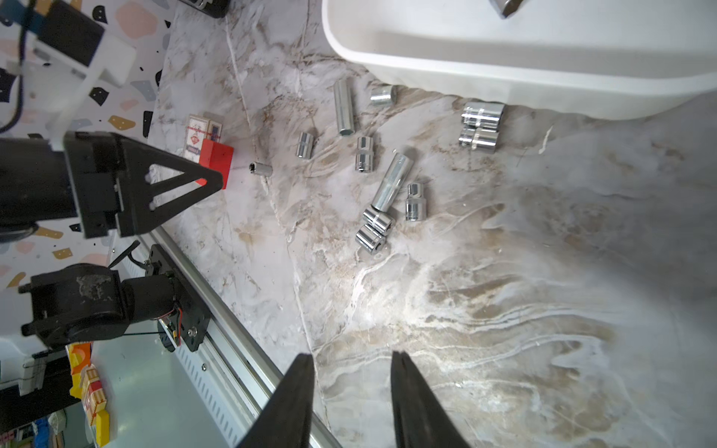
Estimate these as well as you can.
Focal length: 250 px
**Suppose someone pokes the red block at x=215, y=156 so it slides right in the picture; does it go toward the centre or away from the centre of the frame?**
toward the centre

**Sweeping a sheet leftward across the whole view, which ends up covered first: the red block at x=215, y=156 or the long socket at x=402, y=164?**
the long socket

